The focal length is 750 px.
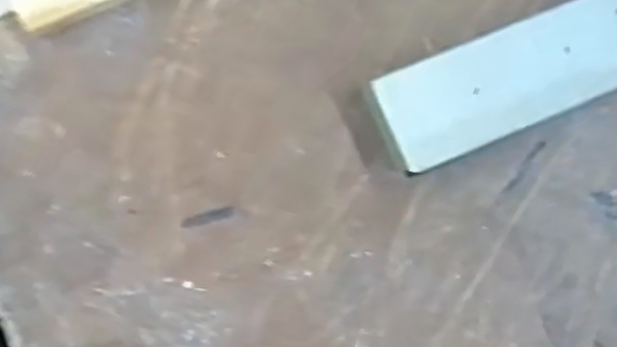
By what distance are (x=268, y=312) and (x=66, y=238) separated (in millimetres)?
67

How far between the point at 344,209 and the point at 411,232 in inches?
0.94

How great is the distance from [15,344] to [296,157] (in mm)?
104

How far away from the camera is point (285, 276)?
9.43 inches

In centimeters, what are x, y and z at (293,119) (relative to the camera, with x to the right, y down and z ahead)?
(-0.5, -1.7, 23.9)

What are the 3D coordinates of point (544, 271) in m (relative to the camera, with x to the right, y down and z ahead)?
(0.080, 0.033, 0.254)

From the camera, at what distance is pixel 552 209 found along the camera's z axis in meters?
0.252

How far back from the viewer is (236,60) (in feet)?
0.770

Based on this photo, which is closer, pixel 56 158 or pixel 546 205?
pixel 56 158

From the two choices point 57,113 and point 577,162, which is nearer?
point 57,113

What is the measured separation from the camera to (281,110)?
23.8 centimetres

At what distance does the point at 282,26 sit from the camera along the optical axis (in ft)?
0.780

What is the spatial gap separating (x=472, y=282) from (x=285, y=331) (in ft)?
0.213

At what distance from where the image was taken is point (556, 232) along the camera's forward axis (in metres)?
0.252

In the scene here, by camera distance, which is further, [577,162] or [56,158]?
[577,162]

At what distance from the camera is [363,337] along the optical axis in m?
0.245

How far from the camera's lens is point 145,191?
232 millimetres

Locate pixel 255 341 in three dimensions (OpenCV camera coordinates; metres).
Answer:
(-0.017, 0.054, 0.240)

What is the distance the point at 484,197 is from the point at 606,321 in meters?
0.061

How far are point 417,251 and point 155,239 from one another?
3.33 inches

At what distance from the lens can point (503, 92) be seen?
0.760 ft
